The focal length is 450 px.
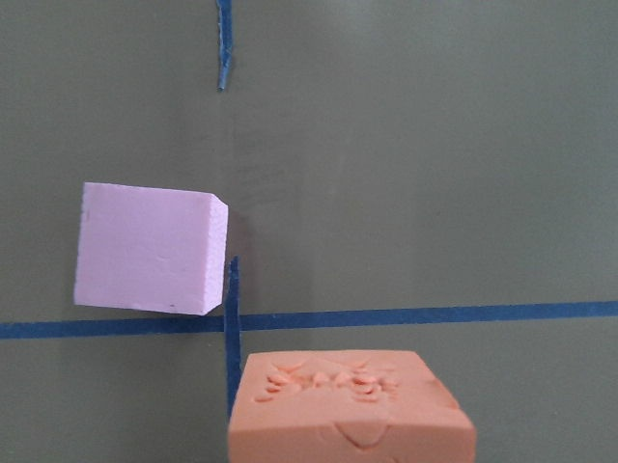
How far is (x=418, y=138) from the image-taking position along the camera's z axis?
28.8 cm

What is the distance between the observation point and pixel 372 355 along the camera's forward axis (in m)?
0.158

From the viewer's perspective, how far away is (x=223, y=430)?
273 millimetres

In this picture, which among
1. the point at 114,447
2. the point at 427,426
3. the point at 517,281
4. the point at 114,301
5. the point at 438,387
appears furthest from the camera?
the point at 517,281

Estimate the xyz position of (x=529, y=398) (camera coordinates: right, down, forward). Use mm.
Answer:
(141, 106, 285)

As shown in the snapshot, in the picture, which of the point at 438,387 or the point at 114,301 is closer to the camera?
the point at 438,387

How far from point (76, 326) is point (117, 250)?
0.283 feet

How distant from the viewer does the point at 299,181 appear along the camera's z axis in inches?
11.14

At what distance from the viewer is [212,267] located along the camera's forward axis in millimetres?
235

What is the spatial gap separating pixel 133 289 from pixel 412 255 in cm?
16.6

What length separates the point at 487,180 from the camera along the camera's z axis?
0.952ft

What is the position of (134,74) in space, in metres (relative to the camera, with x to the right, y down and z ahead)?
(-0.109, -0.099, 0.279)

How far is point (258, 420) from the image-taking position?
0.396 ft

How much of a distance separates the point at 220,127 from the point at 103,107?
0.238ft

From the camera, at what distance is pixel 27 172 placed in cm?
27.3

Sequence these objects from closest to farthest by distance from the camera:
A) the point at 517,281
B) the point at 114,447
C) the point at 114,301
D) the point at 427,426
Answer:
the point at 427,426, the point at 114,301, the point at 114,447, the point at 517,281

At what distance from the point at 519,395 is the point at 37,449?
0.978 ft

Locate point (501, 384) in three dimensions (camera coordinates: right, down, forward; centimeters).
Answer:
(12.3, 9.6, 28.5)

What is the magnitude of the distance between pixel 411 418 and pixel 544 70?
267mm

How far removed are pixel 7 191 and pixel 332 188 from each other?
199 mm

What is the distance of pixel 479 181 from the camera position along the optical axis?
290 millimetres

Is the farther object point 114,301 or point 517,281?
point 517,281
